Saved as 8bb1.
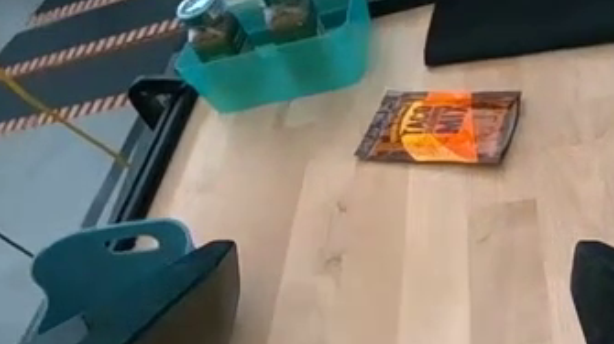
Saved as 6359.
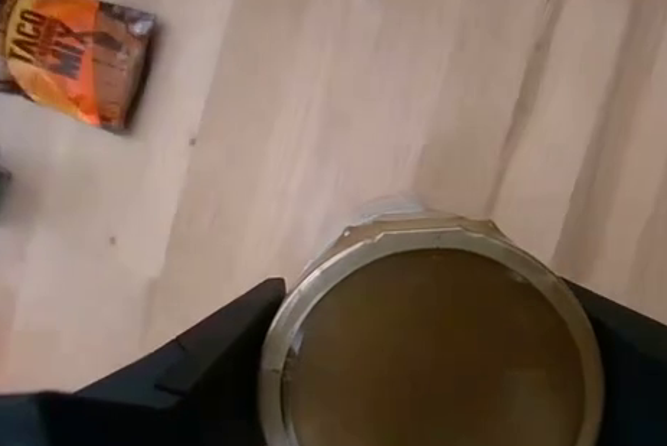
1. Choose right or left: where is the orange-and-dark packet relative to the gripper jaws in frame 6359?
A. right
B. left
B
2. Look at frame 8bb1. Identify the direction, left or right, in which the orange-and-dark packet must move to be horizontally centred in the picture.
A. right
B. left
B
